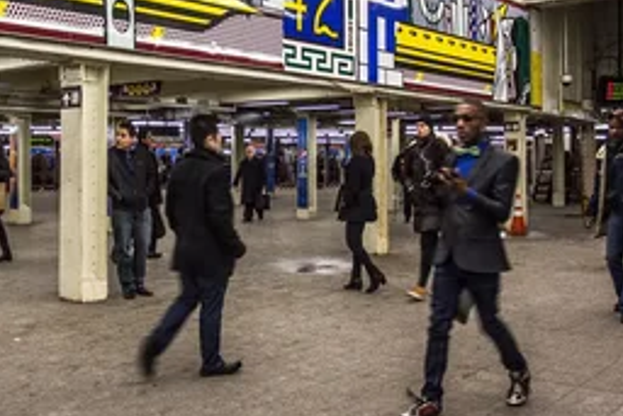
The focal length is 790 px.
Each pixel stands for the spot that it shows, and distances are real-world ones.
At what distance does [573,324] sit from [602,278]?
3017mm

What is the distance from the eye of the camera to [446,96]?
14.0m

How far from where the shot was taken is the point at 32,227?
610 inches

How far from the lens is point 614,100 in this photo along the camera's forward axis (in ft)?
64.5

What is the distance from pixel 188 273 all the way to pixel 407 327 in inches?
100

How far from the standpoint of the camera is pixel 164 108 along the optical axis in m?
17.2

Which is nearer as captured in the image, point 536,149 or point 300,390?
point 300,390

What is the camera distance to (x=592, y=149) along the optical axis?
23808 millimetres

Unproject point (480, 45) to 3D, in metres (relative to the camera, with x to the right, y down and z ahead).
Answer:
(3.14, -3.14, 15.40)

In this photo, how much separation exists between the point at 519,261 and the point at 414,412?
7.61 m

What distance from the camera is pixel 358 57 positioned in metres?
11.9

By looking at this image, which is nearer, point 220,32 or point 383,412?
point 383,412

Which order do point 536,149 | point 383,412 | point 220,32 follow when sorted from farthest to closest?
point 536,149
point 220,32
point 383,412

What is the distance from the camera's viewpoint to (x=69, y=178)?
25.6ft

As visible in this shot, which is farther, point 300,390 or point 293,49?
point 293,49

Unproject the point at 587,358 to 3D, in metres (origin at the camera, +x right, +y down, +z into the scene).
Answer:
(1.87, 1.01, 6.12)

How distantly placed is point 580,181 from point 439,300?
21.5 metres

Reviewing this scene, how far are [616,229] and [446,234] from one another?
11.4 feet

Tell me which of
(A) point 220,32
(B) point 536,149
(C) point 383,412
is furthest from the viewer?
(B) point 536,149

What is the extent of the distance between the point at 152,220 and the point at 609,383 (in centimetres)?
614

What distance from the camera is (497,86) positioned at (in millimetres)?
16126

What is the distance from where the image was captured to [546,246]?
44.8 feet

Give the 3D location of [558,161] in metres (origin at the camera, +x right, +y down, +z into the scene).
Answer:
(7.01, -1.48, 24.49)
